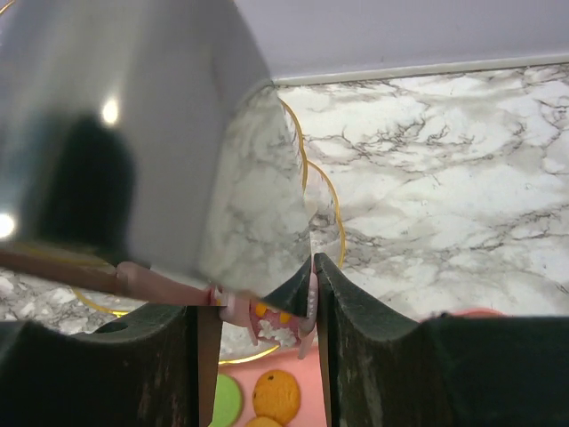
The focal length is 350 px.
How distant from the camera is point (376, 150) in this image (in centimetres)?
40.0

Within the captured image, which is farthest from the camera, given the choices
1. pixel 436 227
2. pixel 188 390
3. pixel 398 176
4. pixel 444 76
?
pixel 444 76

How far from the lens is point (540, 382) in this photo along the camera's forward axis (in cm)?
2.9

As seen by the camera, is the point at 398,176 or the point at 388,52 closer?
the point at 398,176

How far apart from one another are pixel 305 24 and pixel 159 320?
1.428 ft

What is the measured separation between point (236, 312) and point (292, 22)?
0.379 meters

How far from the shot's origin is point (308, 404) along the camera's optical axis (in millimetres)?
291

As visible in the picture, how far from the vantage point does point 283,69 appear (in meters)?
0.481

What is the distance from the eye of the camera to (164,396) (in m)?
0.065

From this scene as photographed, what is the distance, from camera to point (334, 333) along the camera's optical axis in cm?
7.7

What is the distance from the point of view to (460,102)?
0.411 m

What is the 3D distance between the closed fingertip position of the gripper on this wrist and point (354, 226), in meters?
0.226

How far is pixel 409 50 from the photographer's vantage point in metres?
0.444

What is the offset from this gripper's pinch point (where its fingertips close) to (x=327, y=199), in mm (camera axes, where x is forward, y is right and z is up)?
(233, 50, 37)

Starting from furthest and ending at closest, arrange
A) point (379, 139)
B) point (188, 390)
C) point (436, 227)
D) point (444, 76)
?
1. point (444, 76)
2. point (379, 139)
3. point (436, 227)
4. point (188, 390)

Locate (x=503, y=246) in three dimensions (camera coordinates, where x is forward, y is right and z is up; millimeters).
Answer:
(326, 204, -29)

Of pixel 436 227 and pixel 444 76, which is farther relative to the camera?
pixel 444 76

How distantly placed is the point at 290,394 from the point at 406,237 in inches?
7.19

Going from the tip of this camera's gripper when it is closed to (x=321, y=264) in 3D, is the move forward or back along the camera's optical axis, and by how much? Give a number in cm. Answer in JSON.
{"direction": "back", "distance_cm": 2.3}

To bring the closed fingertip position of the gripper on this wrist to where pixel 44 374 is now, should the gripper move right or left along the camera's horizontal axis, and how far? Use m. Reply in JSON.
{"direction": "left", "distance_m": 0.021}

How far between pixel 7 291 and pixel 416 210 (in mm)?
468

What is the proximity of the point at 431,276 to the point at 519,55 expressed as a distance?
315 millimetres

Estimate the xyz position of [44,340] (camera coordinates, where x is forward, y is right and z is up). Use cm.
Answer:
(3.8, -2.7, -1.4)

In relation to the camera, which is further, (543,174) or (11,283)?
(11,283)

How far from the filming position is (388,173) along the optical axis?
384mm

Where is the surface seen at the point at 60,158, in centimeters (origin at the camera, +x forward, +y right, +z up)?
(12.4, -8.2, 2.1)

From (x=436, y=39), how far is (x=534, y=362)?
489 mm
